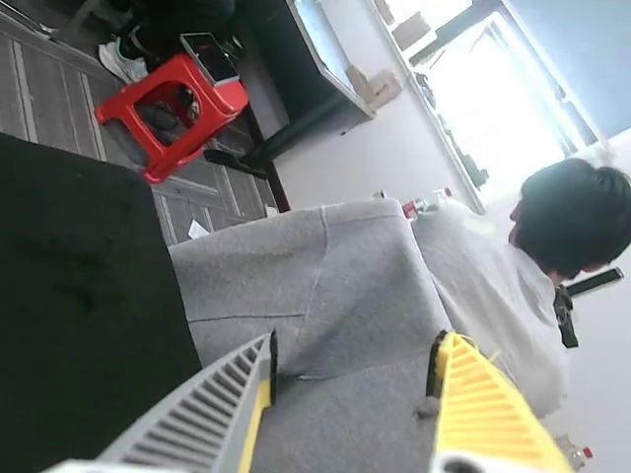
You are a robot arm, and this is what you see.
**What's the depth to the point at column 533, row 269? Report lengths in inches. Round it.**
Its depth is about 29 inches.

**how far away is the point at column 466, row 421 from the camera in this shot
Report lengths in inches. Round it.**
That's 3 inches.

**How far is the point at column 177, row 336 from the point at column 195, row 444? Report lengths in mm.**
The distance is about 410 millimeters.

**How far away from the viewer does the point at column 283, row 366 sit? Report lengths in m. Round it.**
Depth: 0.59 meters.

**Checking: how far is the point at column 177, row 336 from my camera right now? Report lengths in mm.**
468 millimeters from the camera.

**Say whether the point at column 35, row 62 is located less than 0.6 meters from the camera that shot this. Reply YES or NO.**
NO

